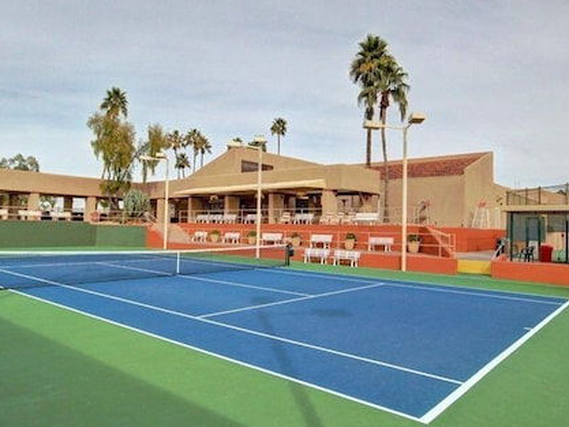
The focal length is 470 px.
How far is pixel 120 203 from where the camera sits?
5041 centimetres

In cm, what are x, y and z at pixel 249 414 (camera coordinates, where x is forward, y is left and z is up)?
(497, 37, -210)

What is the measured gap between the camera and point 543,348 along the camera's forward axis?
780cm

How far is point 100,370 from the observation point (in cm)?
632

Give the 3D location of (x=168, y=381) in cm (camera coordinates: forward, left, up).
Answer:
(593, 144, -209)

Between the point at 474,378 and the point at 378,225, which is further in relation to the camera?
the point at 378,225

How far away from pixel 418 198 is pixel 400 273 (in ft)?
66.1

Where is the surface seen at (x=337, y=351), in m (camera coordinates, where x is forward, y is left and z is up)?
(7.42, -0.84, -2.16)

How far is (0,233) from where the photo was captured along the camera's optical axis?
33.2 m

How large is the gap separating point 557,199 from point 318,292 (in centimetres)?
1104

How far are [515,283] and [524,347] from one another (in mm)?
9972

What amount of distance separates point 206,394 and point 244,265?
53.4ft

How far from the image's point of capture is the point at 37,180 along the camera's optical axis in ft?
141

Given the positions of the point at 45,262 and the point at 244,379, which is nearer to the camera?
the point at 244,379

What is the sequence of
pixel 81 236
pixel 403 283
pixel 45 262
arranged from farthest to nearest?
pixel 81 236
pixel 45 262
pixel 403 283

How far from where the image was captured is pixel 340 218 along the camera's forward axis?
28.5 m

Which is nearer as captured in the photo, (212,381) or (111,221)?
(212,381)

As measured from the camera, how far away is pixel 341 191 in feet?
117

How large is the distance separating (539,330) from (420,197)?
29956 mm

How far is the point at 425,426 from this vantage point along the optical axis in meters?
4.71

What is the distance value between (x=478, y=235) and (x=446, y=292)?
14309 mm

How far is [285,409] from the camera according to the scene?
16.7 feet

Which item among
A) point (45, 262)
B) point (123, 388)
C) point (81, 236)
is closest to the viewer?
point (123, 388)
